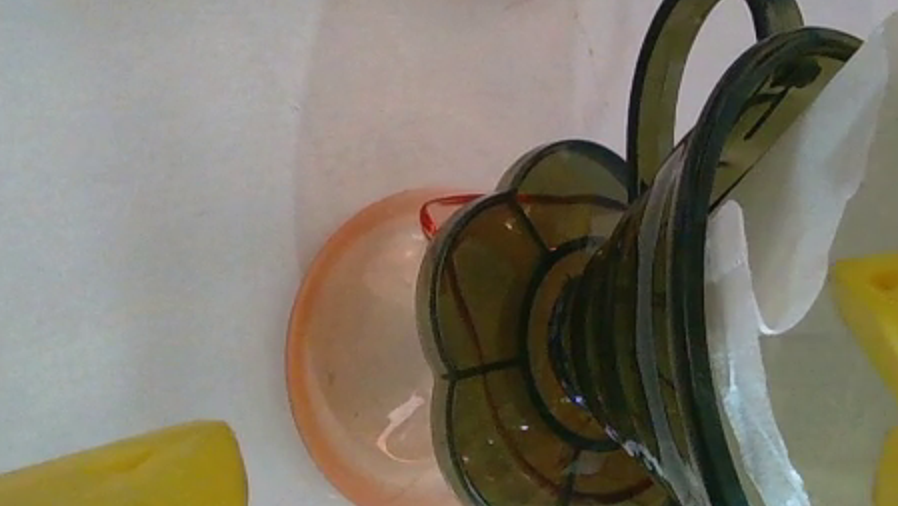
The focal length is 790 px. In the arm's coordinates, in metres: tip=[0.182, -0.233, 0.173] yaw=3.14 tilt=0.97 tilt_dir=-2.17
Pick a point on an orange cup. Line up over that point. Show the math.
Orange cup: at (339, 371)
Spot straight below the gripper: (196, 437)
Error right in the picture ≈ 0.037 m
Error up in the picture ≈ 0.018 m
Picture right, in the arm's axes = (cos(yaw), sin(yaw)) = (cos(3.14), sin(3.14)) = (-1.000, 0.002)
Picture up, in the arm's axes = (-sin(yaw), cos(yaw)) = (-0.002, -1.000)
Move = error right * picture right + error up * picture up = 0.037 * (-1.000, 0.002) + 0.018 * (-0.002, -1.000) = (-0.037, -0.018) m
Goal = tip + move = (0.182, -0.233) + (-0.037, -0.018) = (0.145, -0.251) m
Distance to move = sqrt((-0.037)^2 + (-0.018)^2) = 0.041 m
Lined up to begin with (within 0.02 m)? 0.041 >= 0.02, so no
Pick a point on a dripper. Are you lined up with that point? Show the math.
Dripper: at (591, 351)
Spot straight below the gripper: (196, 437)
Error right in the picture ≈ 0.039 m
Error up in the picture ≈ 0.017 m
Picture right, in the arm's axes = (cos(yaw), sin(yaw)) = (cos(3.14), sin(3.14)) = (-1.000, 0.002)
Picture up, in the arm's axes = (-sin(yaw), cos(yaw)) = (-0.002, -1.000)
Move = error right * picture right + error up * picture up = 0.039 * (-1.000, 0.002) + 0.017 * (-0.002, -1.000) = (-0.039, -0.017) m
Goal = tip + move = (0.182, -0.233) + (-0.039, -0.017) = (0.143, -0.250) m
Distance to move = sqrt((-0.039)^2 + (-0.017)^2) = 0.043 m
Lined up (within 0.02 m)? 0.043 >= 0.02, so no
